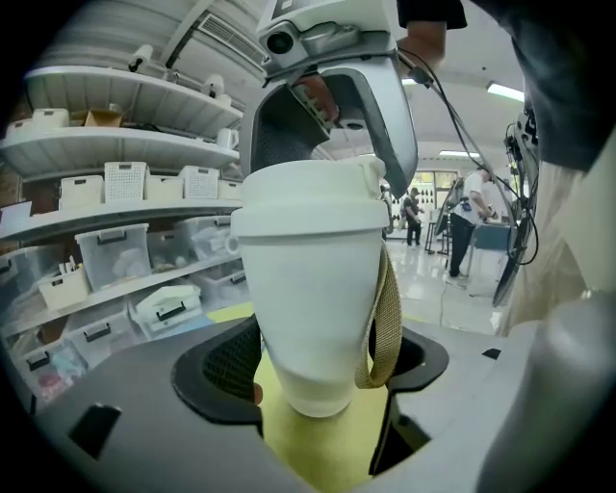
Query: Tell me the distance from the viewpoint to the spot at pixel (x=423, y=203).
Result: 406 cm, roughly.
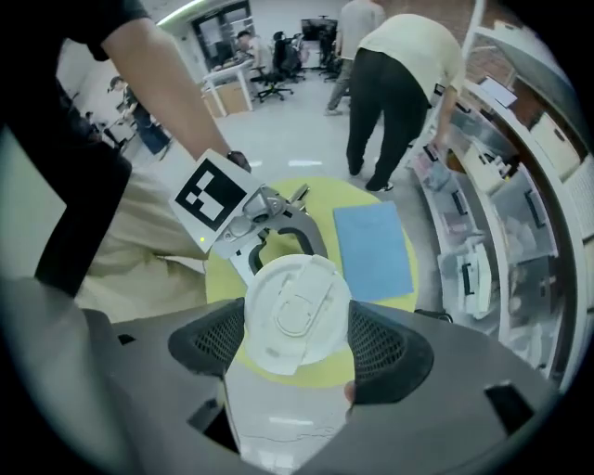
Query: Tell me the distance from the viewpoint to the spot at pixel (x=324, y=343).
Result: 8 cm, roughly.
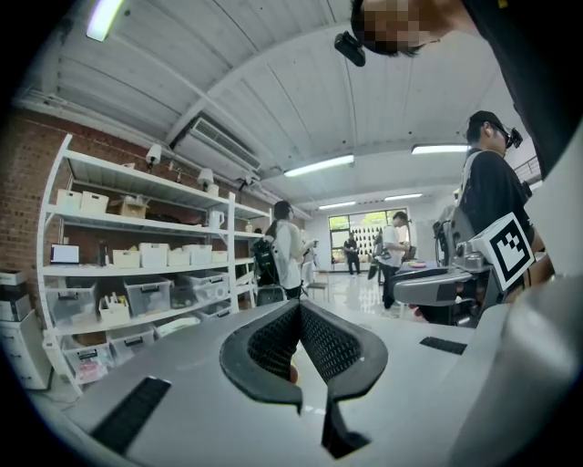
Query: Tell me the distance from the viewpoint to the spot at pixel (x=251, y=197).
Result: 319 cm, roughly.
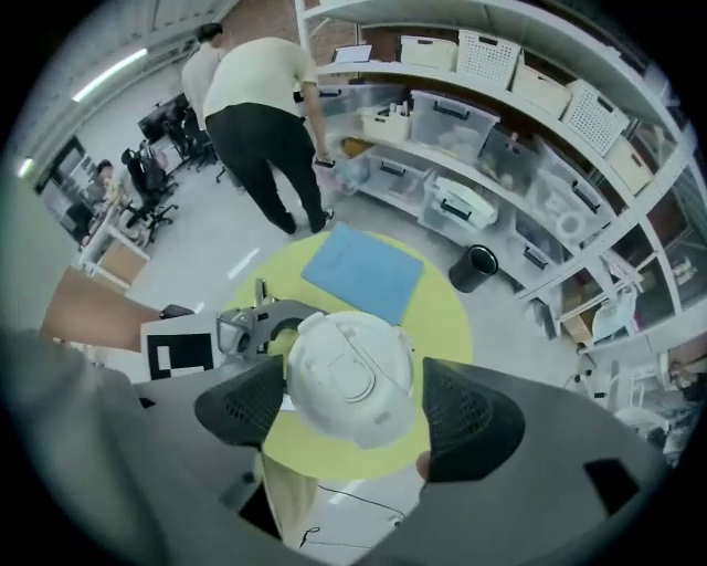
Query: Tell me the distance from the viewpoint to the spot at pixel (x=221, y=263).
Result: 117 cm, roughly.
